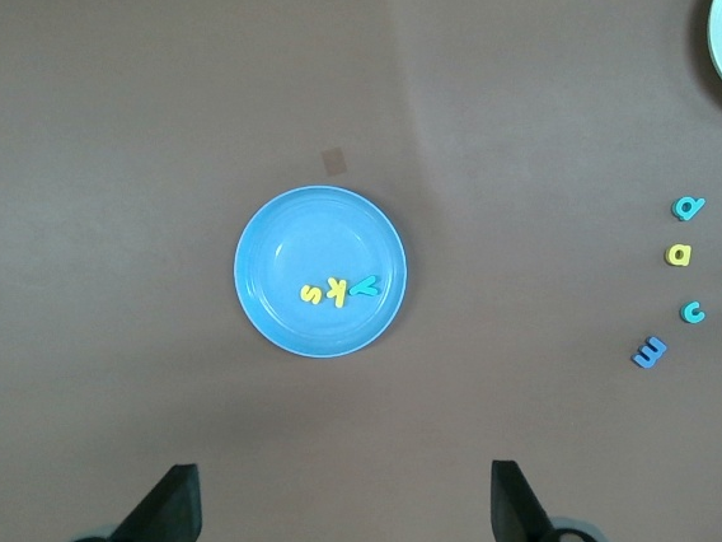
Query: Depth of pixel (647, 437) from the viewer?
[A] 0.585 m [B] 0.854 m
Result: A
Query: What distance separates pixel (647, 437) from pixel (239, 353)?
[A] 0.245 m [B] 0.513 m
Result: B
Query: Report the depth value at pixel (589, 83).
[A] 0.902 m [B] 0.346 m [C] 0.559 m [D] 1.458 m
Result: C
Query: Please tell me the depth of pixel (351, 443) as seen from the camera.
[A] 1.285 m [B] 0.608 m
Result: B
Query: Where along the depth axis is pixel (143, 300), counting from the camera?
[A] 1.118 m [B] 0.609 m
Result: B
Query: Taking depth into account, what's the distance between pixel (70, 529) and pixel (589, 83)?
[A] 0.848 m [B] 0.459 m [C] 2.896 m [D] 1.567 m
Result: A
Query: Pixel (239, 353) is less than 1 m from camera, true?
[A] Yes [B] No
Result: A
